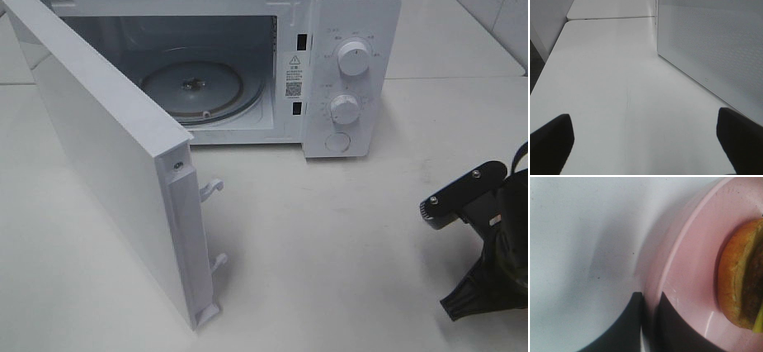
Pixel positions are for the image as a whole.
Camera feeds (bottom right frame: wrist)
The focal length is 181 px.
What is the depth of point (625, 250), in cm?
14.9
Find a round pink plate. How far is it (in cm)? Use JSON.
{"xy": [686, 286], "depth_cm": 14.4}
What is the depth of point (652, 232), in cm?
16.1
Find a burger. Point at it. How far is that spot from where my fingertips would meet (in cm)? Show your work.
Where the fingertips would meet: at (646, 304), depth: about 12.0 cm
Burger: at (741, 279), depth: about 14.5 cm
Forward = object depth - fingertip depth = 14.5 - 12.0 = 2.5 cm
Right of the fingertips: about 7.5 cm
Down from the fingertips: about -1.4 cm
Total distance = sqrt(forward^2 + right^2 + down^2) = sqrt(2.5^2 + 7.5^2 + (-1.4)^2) = 8.0 cm
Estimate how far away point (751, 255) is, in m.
0.145
